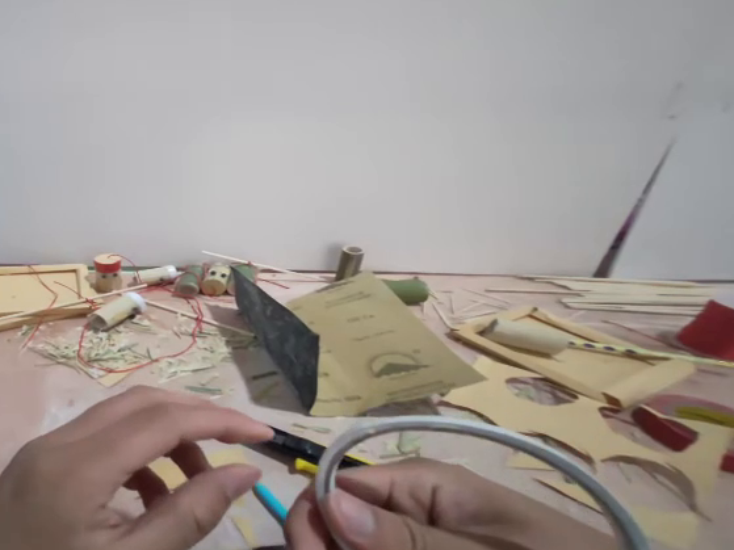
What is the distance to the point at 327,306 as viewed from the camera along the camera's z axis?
0.486m

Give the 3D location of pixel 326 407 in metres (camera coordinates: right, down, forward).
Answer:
(-0.029, 0.143, 0.364)

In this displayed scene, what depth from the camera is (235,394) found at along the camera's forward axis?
34.3 centimetres

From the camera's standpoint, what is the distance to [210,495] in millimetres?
146

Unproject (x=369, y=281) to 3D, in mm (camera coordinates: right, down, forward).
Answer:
(2, 10, 512)

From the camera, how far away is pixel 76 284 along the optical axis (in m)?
0.414

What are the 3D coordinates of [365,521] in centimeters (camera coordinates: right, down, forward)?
(0.0, 11.7, 16.7)

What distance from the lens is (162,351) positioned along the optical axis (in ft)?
1.198

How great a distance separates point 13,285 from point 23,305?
0.061 m

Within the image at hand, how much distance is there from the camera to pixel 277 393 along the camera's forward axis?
0.361 meters

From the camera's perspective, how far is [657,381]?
0.515m

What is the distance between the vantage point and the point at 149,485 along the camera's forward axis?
171 mm

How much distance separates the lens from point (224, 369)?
0.368 meters
